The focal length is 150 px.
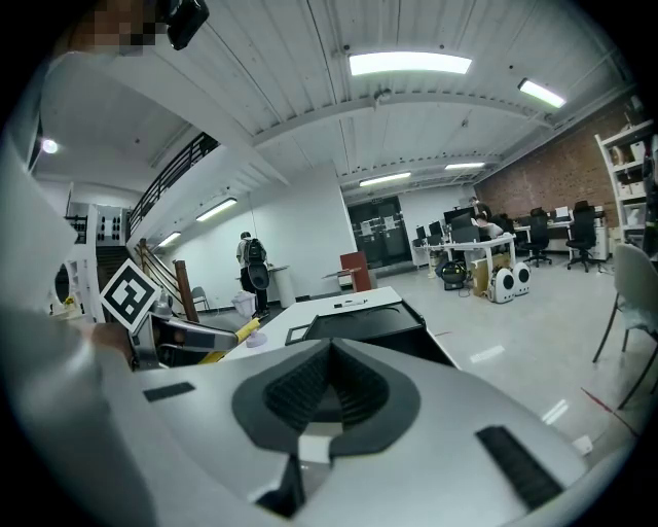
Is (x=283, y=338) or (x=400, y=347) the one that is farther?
(x=283, y=338)

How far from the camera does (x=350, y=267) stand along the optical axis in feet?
9.401

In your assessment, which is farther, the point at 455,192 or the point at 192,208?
the point at 455,192

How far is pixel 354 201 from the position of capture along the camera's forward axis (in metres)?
4.492

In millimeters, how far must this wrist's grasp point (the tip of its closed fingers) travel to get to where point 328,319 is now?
314

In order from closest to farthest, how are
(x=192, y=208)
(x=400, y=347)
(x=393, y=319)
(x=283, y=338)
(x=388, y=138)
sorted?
(x=400, y=347)
(x=393, y=319)
(x=283, y=338)
(x=388, y=138)
(x=192, y=208)

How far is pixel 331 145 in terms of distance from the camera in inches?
95.26

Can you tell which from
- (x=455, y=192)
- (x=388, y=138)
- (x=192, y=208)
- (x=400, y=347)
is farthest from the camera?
(x=455, y=192)

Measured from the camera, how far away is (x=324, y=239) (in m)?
3.155

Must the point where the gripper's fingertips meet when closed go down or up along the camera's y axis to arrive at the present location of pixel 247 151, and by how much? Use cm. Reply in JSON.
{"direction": "up", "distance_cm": 165.4}

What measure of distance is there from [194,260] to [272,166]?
11.492ft

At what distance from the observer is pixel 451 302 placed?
6.533 ft

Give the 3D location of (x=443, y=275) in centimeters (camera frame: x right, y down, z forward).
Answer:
(201.7, 22.3, 245.2)

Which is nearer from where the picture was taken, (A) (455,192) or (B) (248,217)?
(B) (248,217)

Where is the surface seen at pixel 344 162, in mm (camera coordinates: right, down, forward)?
(281, -2218, 3055)

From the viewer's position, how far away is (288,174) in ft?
9.989

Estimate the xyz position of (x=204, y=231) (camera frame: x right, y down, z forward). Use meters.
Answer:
(-3.500, -0.873, 3.491)

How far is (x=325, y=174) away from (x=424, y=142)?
2.283 metres

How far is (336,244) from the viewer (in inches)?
123.67

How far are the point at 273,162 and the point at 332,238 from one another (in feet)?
6.116

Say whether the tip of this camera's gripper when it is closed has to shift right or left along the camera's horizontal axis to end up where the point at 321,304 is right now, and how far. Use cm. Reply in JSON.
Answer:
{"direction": "left", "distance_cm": 5.3}

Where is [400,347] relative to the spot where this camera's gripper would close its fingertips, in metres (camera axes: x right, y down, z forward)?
(0.140, 0.111, 0.160)

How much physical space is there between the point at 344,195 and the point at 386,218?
4.691 feet

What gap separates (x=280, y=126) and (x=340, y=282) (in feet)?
8.263

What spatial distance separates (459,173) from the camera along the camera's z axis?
11.909 feet

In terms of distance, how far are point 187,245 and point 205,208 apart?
4.831 feet

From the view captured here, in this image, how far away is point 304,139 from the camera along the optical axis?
2.116m
